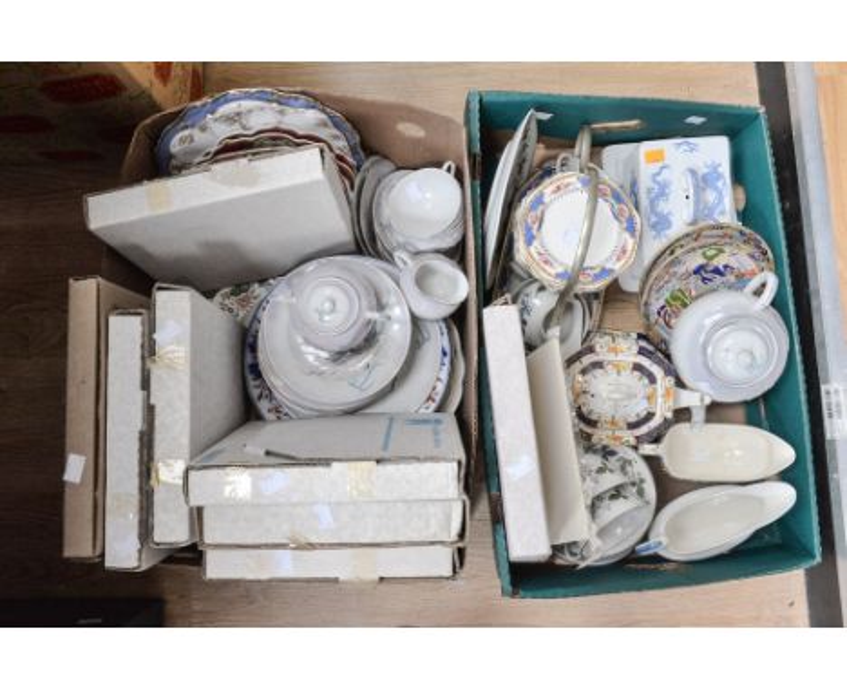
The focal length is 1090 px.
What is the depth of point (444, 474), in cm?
108.6
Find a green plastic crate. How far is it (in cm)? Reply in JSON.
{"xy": [766, 411], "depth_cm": 149.7}
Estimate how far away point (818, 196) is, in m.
1.46
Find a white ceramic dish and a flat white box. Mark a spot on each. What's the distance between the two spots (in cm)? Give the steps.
White ceramic dish: at (507, 187), depth ~ 134.4 cm
Flat white box: at (332, 462), depth ~ 109.3 cm
Offset across the image ~ 36.8 cm
Depth offset = 134.4 - 109.3 = 25.1 cm
Distance = sqrt(offset across the image**2 + depth offset**2) = sqrt(36.8**2 + 25.1**2) = 44.5 cm
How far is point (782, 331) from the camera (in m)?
1.37
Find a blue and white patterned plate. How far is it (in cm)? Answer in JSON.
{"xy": [248, 96], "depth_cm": 129.1}
